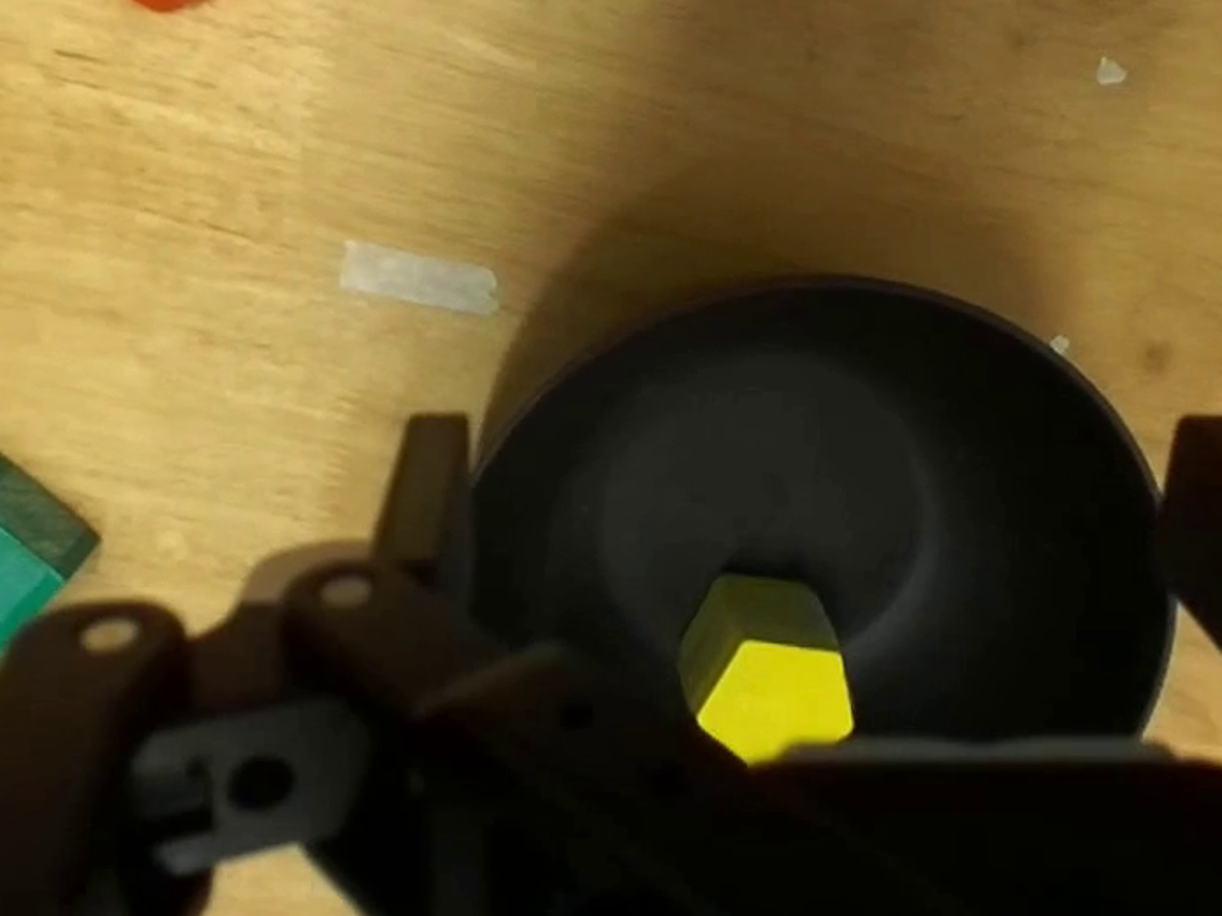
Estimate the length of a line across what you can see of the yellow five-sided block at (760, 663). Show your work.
Physical size ≈ 4.3 cm
Opposite edges: (683, 685), (837, 642)
Apparent size = √((837 - 683)² + (685 - 642)²) = 160 px
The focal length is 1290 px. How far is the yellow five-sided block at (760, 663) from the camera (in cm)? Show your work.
Distance = focal length · physical size / apparent size = 1290 · 4.3 / 160 = 34.7 cm
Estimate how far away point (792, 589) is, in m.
0.35
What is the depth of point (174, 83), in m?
0.32
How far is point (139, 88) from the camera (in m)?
0.32
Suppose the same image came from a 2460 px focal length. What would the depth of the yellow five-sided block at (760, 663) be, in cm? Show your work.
Distance = focal length · physical size / apparent size = 2460 · 4.3 / 160 = 66.1 cm
